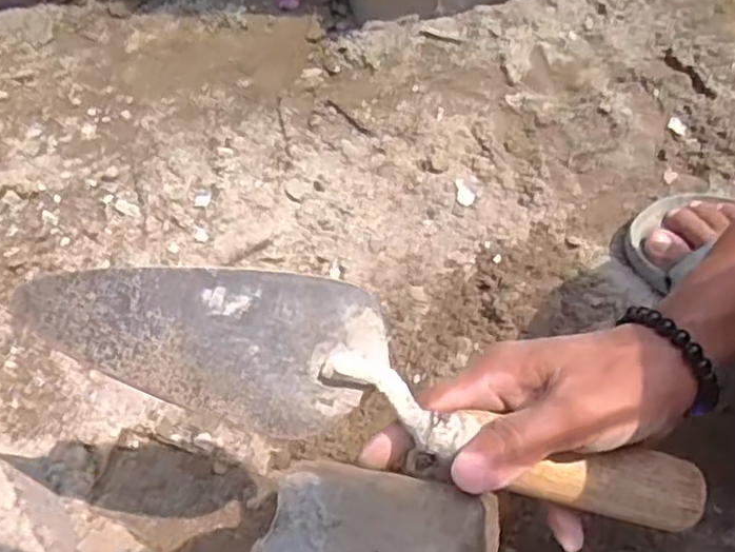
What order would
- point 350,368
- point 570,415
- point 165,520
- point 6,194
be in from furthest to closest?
point 6,194, point 165,520, point 350,368, point 570,415

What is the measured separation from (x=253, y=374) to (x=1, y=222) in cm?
36.5

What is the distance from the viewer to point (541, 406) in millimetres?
292

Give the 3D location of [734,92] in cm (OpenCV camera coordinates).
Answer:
(32.0, -16.0, 61.7)

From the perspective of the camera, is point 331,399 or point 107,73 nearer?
point 331,399

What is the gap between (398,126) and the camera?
607 mm

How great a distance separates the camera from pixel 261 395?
338 mm

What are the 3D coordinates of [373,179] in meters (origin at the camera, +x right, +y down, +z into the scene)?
(0.005, -0.079, 0.593)

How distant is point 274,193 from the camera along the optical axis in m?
0.589

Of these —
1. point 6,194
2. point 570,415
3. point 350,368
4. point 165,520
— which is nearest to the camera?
point 570,415

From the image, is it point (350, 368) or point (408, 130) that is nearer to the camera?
point (350, 368)

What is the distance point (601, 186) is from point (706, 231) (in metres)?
0.091

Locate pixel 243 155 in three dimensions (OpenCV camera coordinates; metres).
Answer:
(-0.102, -0.100, 0.601)

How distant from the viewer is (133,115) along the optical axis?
24.40 inches

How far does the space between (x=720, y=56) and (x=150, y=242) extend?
1.696 feet

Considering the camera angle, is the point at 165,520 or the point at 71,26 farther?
the point at 71,26

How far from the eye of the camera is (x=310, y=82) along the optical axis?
2.053ft

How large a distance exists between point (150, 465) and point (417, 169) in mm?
307

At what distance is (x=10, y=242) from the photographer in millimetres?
585

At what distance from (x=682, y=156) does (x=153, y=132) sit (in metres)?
0.450

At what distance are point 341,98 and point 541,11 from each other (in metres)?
0.197

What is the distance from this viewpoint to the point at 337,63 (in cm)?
62.3

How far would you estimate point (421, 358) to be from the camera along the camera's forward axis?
53.1 cm
